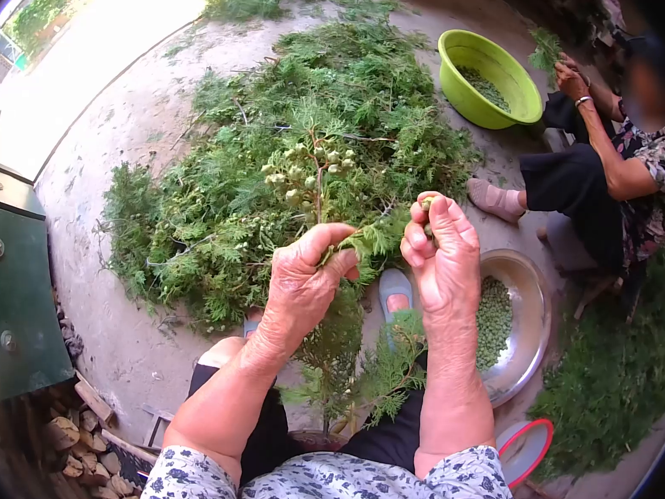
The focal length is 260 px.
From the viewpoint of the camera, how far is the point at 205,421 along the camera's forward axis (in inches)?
7.91

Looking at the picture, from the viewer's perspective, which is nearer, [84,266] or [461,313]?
[461,313]

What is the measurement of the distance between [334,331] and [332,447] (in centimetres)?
24.3

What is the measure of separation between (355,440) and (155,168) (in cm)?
100.6

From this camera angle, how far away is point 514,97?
75.4 centimetres

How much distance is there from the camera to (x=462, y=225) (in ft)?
0.772

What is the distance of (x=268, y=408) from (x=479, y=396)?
0.332 meters

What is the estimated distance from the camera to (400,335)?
35.3 centimetres

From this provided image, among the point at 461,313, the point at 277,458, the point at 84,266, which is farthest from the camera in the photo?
the point at 84,266

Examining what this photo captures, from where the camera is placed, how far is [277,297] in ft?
0.716

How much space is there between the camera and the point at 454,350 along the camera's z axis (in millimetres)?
220

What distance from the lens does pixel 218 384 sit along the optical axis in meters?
0.221

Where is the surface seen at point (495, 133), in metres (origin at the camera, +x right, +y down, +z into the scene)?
(0.646, -0.453, 0.805)

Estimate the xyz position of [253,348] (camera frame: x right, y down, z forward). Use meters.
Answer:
(-0.074, 0.094, 0.227)

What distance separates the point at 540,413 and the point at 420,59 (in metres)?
1.590

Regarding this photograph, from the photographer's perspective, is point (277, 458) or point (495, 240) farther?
point (495, 240)

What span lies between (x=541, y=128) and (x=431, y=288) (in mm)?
1091

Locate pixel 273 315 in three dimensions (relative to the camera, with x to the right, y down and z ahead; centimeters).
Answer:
(-5.1, 5.8, 21.9)

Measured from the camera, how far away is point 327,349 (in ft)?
1.389

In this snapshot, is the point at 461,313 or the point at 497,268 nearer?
the point at 461,313

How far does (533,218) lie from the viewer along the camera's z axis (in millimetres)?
792

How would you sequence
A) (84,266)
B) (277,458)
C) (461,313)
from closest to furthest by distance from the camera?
(461,313)
(277,458)
(84,266)

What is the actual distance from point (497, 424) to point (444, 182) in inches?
36.56
